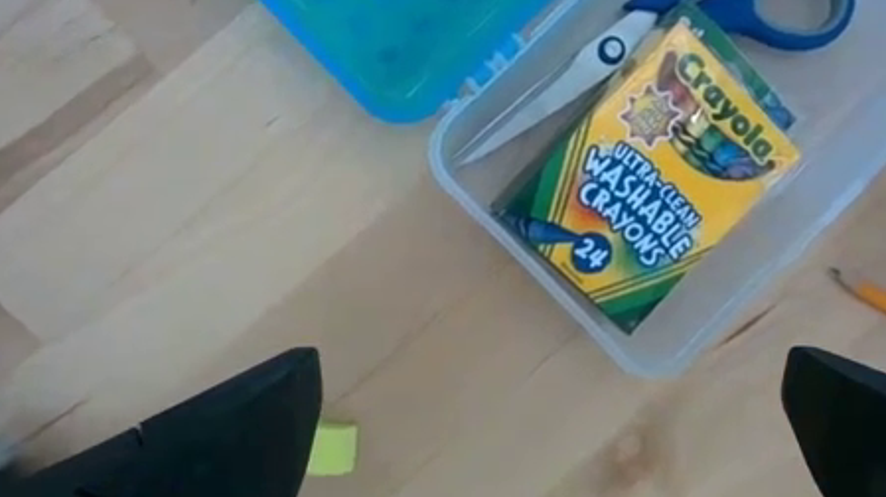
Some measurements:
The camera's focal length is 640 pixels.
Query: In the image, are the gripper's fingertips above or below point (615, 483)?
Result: In the image, the gripper's fingertips are above point (615, 483).
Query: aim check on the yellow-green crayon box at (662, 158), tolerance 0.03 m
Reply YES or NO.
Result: NO
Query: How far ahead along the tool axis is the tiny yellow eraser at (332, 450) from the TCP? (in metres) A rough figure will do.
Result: Around 0.13 m to go.
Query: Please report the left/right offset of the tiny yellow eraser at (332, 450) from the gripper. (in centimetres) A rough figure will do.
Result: Maybe 8 cm to the left.
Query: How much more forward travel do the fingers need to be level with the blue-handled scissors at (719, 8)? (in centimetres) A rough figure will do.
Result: 19 cm along the approach axis.
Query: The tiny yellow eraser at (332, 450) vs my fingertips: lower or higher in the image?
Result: In the image, the tiny yellow eraser at (332, 450) appears lower than the fingertips.
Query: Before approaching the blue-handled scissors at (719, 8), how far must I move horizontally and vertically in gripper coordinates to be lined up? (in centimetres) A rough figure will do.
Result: It's 8 cm to the right and 7 cm up.
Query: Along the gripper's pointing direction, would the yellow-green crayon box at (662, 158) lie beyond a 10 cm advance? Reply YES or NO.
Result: YES
